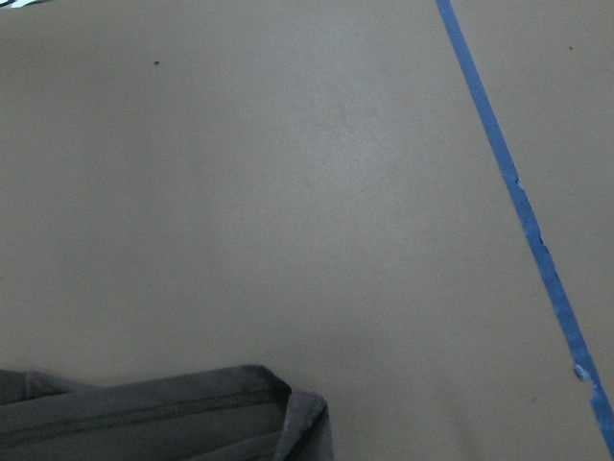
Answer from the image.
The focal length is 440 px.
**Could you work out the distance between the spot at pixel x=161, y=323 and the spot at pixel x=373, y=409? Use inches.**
About 5.2 in.

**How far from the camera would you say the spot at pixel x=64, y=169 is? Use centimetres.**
About 29.7 cm.

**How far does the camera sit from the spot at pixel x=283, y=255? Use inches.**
About 10.8 in.

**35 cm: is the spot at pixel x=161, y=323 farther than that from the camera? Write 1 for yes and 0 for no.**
0

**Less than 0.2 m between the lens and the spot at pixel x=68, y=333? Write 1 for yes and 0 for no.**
0

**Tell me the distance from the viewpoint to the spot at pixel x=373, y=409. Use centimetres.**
About 24.4 cm.

